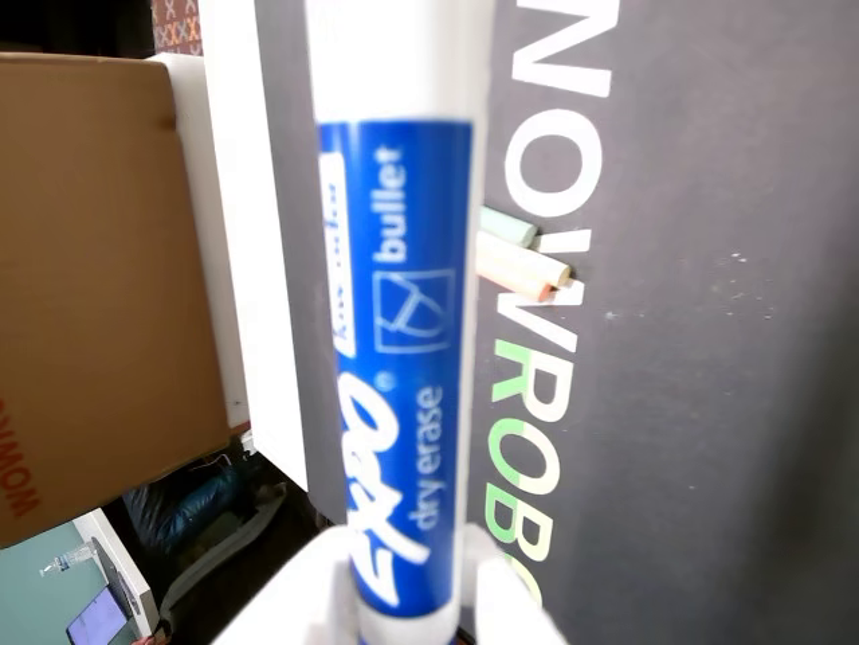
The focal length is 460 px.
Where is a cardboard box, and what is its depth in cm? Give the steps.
Position in the image: (112, 399)
Edges: (115, 61), (115, 496)
Apparent size = 496 − 61 = 435 px
Physical size ≈ 41.4 cm
Distance = focal length × physical size / apparent size = 460 × 41.4 / 435 = 43.8 cm
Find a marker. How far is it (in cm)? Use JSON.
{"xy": [407, 274], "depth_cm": 6.0}
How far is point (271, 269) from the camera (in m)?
0.343
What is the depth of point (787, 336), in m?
0.144
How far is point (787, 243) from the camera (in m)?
0.139
